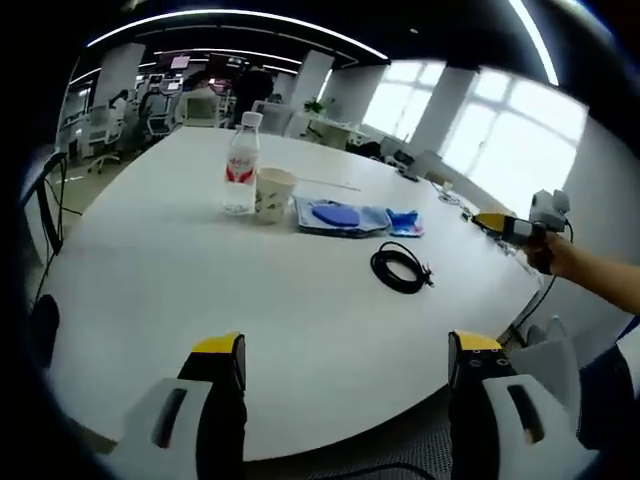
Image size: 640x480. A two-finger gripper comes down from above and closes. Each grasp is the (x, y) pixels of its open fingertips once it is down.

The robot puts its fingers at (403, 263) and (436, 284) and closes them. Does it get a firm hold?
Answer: No

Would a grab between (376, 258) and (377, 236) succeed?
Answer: No

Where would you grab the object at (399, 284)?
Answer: [[410, 275], [432, 292]]

